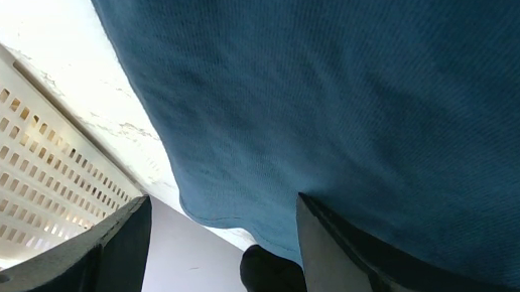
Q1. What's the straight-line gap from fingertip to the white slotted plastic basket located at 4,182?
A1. 6.6 in

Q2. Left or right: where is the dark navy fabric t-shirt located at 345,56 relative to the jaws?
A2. Right

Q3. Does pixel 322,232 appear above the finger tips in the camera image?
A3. No

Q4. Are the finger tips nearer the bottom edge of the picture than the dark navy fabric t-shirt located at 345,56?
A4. Yes

